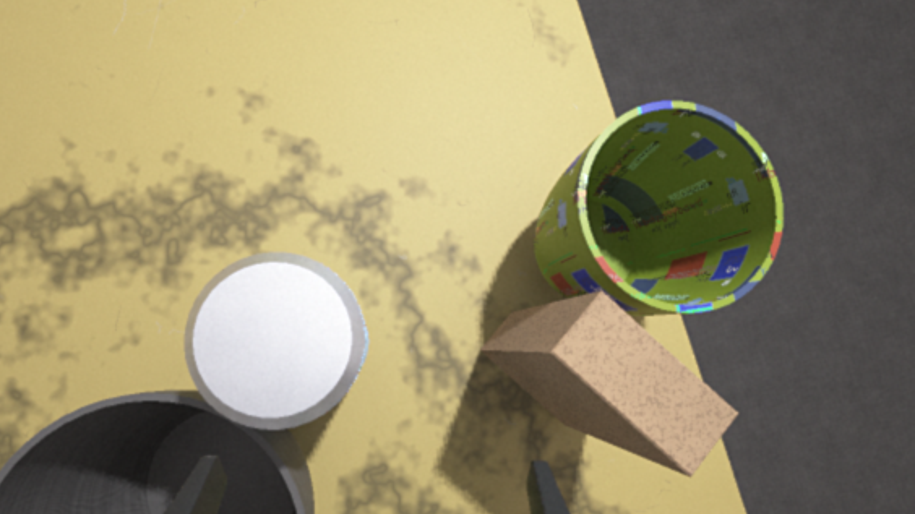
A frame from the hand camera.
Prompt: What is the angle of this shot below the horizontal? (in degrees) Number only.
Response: 76

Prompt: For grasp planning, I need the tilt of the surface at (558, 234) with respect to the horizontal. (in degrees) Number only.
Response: 88

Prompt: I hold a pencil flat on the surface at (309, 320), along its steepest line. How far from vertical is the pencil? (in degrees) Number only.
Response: 90

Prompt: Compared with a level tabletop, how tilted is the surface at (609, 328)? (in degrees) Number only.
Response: 0

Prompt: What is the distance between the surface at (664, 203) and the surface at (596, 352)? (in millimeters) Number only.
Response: 138

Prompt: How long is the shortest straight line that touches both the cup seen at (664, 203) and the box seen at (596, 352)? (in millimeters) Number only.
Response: 14

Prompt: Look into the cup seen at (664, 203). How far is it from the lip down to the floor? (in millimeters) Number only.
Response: 89

